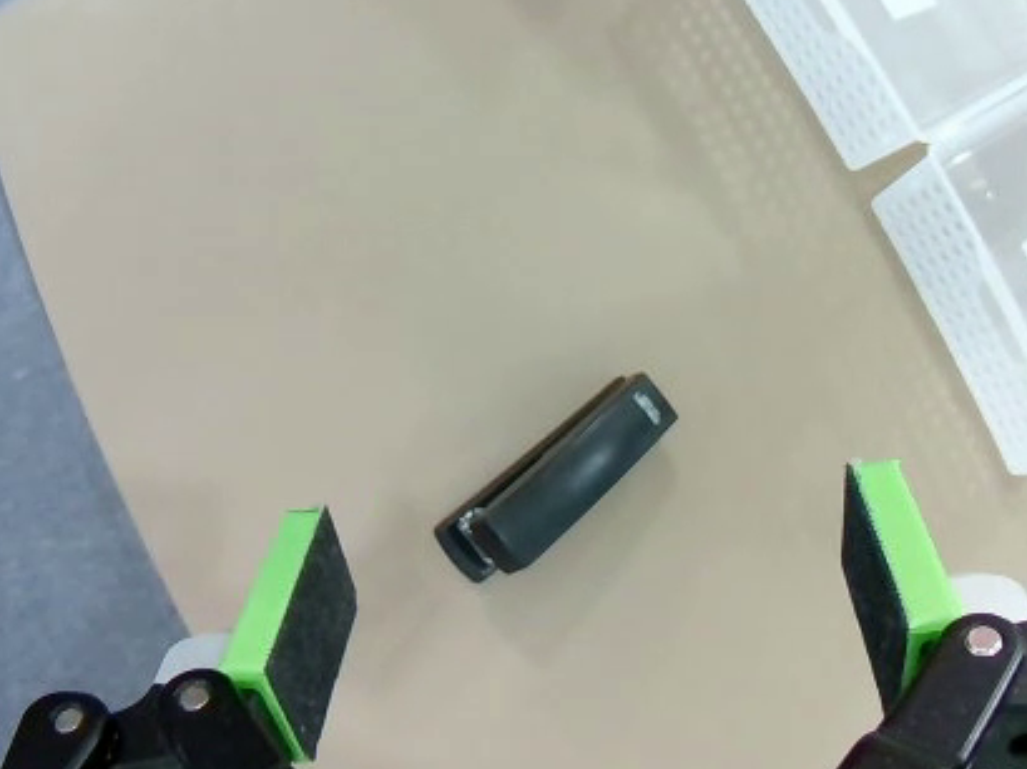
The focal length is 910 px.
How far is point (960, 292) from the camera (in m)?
0.479
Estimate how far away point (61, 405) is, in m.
1.167
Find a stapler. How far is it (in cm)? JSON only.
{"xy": [561, 506], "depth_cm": 37.3}
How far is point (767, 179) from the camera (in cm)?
50.9
